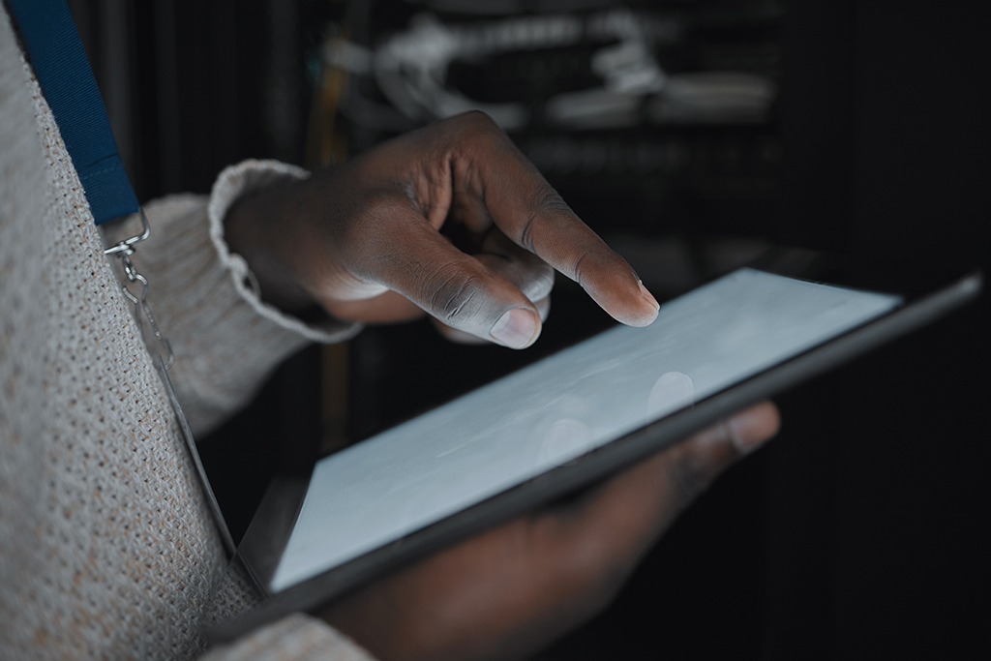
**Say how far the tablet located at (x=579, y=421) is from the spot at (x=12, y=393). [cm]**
I get 13.3 cm.

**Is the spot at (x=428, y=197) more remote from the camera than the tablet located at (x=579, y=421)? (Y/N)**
Y

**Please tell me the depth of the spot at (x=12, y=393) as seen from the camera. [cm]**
It's about 13.6 cm away.

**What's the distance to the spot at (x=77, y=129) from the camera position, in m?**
0.201 m.

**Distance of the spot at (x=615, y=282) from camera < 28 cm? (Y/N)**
Y

